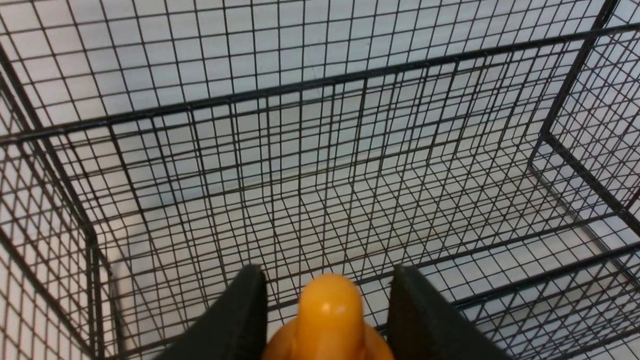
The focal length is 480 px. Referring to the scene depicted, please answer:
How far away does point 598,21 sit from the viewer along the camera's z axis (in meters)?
0.417

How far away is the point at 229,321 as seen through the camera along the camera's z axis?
0.087 metres

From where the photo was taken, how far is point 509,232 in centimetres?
40.8

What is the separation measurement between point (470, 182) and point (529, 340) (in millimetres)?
155

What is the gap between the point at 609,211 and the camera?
0.438 m

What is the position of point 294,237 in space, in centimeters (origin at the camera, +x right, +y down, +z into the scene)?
(-2.1, 4.5, 37.7)

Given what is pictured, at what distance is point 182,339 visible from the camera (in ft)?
0.269

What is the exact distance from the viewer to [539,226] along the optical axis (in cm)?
41.7

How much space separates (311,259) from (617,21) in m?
0.335

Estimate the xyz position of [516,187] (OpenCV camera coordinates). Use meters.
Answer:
(0.184, 0.007, 0.447)

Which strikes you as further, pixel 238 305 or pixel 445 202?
pixel 445 202

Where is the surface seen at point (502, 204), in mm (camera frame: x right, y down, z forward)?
(164, 22, 430)

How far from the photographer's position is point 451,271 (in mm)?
374

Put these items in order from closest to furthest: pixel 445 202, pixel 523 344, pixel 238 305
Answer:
pixel 238 305 < pixel 523 344 < pixel 445 202

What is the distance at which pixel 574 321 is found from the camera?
35.1 cm

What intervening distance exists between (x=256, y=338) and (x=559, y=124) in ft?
1.612

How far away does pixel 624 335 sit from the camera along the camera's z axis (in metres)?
0.350

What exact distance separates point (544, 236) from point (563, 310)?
7.5cm

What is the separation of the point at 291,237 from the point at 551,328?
202mm

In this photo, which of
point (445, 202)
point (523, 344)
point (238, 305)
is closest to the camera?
point (238, 305)

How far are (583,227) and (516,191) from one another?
2.50 inches

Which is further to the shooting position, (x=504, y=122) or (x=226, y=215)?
(x=504, y=122)
